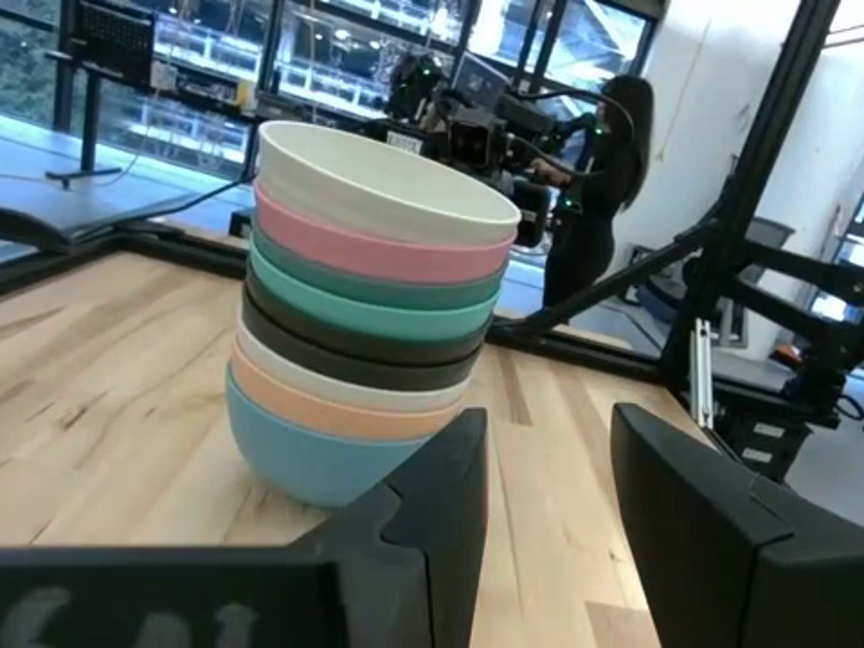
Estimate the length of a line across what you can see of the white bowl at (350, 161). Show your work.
True span ≈ 12.6 cm
Edges: (259, 155), (514, 228)
Span in the image = √((514 − 259)² + (228 − 155)²) = 265 px
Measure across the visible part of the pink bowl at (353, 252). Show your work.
True span ≈ 11.9 cm
Edges: (258, 218), (496, 269)
Span in the image = √((496 − 258)² + (269 − 218)²) = 243 px
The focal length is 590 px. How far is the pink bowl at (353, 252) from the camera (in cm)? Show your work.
Distance = focal length × true span ÷ span in the image = 590 × 11.9 ÷ 243 = 28.9 cm
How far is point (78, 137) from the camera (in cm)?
451.5
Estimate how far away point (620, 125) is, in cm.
227.6
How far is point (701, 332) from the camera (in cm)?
78.6
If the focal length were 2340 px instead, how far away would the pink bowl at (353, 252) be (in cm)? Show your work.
Distance = focal length × true span ÷ span in the image = 2340 × 11.9 ÷ 243 = 114.6 cm
